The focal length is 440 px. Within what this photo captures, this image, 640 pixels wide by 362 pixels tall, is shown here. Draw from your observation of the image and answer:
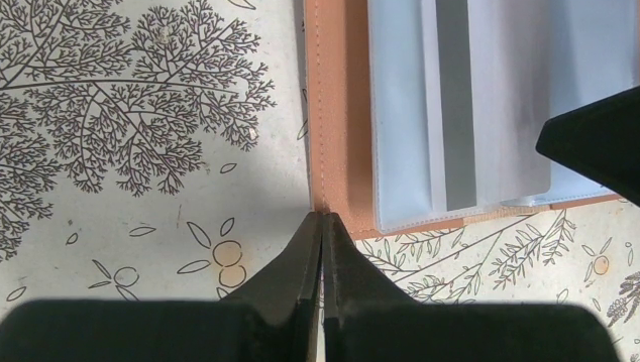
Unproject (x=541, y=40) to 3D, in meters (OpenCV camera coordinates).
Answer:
(0.081, -0.051, 0.154)

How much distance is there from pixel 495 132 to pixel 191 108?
0.103 meters

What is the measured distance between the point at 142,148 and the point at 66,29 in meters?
0.040

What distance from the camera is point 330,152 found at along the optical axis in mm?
148

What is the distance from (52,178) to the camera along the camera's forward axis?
12.8cm

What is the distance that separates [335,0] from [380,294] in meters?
0.099

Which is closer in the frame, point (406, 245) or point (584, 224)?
point (406, 245)

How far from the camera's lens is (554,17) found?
155mm

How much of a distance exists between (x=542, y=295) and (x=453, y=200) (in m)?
0.079

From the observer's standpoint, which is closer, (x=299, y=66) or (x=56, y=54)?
(x=56, y=54)

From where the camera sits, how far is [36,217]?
0.128m

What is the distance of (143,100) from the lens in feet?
0.437

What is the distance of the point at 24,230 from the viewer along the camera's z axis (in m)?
0.128

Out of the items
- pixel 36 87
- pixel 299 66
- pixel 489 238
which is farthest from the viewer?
pixel 489 238

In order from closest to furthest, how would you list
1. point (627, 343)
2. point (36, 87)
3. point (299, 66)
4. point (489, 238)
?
point (36, 87), point (299, 66), point (489, 238), point (627, 343)

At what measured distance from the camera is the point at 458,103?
144 millimetres

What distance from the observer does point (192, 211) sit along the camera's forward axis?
5.55 inches

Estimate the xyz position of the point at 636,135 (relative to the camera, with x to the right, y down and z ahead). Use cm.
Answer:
(9.1, -1.3, 12.1)

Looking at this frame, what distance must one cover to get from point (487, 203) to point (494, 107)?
3.4cm

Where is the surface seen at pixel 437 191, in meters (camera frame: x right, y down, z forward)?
(0.040, 0.003, 0.145)

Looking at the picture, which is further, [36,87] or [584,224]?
[584,224]

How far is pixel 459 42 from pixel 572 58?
53 millimetres

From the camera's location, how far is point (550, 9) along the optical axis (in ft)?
0.504
